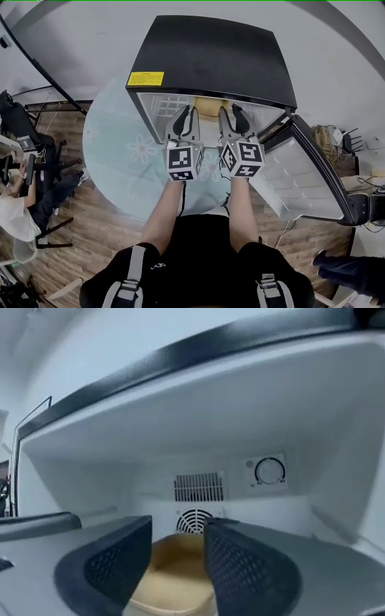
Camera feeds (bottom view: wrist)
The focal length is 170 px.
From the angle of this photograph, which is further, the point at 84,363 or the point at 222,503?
the point at 84,363

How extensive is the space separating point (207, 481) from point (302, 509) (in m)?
0.15

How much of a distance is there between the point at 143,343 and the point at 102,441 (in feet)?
2.77

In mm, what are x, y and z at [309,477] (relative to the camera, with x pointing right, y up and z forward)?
(161, -24, 209)

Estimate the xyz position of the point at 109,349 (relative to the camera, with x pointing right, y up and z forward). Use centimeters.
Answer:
(-53.5, 72.3, 84.1)

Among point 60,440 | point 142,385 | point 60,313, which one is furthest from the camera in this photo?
point 60,313

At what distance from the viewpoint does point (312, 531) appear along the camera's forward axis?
0.20 m

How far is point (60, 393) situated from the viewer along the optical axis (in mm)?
1074

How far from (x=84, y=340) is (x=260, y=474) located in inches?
64.34

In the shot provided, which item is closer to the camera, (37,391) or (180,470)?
(180,470)

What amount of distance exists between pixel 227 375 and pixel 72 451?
219 millimetres

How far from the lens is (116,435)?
0.14 m

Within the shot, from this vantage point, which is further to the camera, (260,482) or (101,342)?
(101,342)

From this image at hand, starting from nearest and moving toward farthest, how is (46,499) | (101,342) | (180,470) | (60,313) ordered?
(46,499), (180,470), (101,342), (60,313)

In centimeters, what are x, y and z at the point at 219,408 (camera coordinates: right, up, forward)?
(1.8, 3.4, 10.2)

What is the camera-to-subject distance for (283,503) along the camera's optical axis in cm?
23.8

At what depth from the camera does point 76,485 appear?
0.25 metres

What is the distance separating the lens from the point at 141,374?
3.32 inches

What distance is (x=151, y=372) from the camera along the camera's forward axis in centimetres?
8.2

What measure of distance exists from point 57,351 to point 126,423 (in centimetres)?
221.2

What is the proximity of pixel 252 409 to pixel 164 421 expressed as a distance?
0.215 ft

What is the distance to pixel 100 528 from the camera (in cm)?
8.4

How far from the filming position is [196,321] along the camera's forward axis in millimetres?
602
